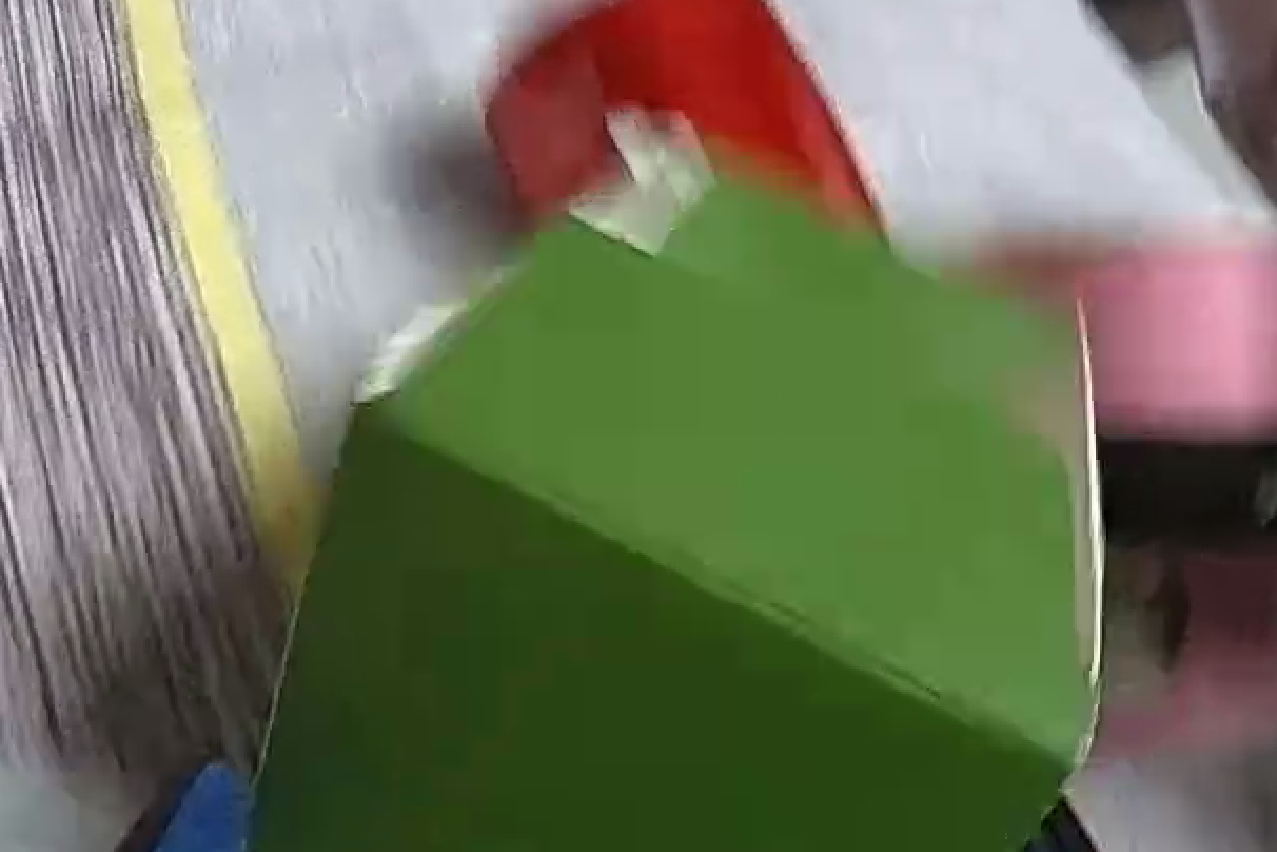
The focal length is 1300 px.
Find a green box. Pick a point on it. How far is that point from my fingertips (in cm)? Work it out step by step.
Where the fingertips would meet: pixel (598, 792), depth: about 13.1 cm
Green box: pixel (690, 669), depth: about 9.6 cm
Ahead = object depth - fingertip depth = 9.6 - 13.1 = -3.5 cm
Right of the fingertips: about 0.7 cm
Down from the fingertips: about -1.9 cm
Total distance = sqrt(ahead^2 + right^2 + down^2) = sqrt((-3.5)^2 + 0.7^2 + (-1.9)^2) = 4.0 cm
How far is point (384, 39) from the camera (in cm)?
26.6
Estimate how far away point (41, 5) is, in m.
0.25
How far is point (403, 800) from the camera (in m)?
0.11
